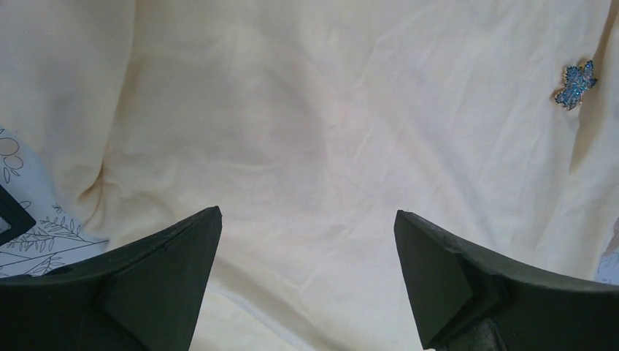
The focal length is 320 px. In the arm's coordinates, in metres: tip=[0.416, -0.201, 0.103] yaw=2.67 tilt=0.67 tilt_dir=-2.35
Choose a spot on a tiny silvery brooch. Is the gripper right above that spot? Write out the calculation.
Tiny silvery brooch: pixel (579, 78)
Going straight down, the gripper lands at: (280, 176)
Error right in the picture ~ 0.257 m
Error up in the picture ~ 0.074 m
Picture right, in the arm's axes = (cos(yaw), sin(yaw)) = (cos(2.67), sin(2.67)) = (-0.891, 0.454)
Picture up, in the arm's axes = (-sin(yaw), cos(yaw)) = (-0.454, -0.891)
Move = error right * picture right + error up * picture up = 0.257 * (-0.891, 0.454) + 0.074 * (-0.454, -0.891) = (-0.263, 0.051) m
Target = tip + move = (0.416, -0.201) + (-0.263, 0.051) = (0.153, -0.150) m
Distance to move = sqrt((-0.263)**2 + 0.051**2) = 0.268 m
Lined up (within 0.02 m)? 0.268 >= 0.02, so no
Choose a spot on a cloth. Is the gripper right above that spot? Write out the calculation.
Cloth: pixel (319, 115)
Going straight down, the gripper lands at: (280, 176)
Error right in the picture ~ 0.029 m
Error up in the picture ~ 0.044 m
Picture right, in the arm's axes = (cos(yaw), sin(yaw)) = (cos(2.67), sin(2.67)) = (-0.891, 0.454)
Picture up, in the arm's axes = (-sin(yaw), cos(yaw)) = (-0.454, -0.891)
Move = error right * picture right + error up * picture up = 0.029 * (-0.891, 0.454) + 0.044 * (-0.454, -0.891) = (-0.046, -0.026) m
Target = tip + move = (0.416, -0.201) + (-0.046, -0.026) = (0.370, -0.227) m
Distance to move = sqrt((-0.046)**2 + (-0.026)**2) = 0.053 m
Lined up (within 0.02 m)? 0.053 >= 0.02, so no
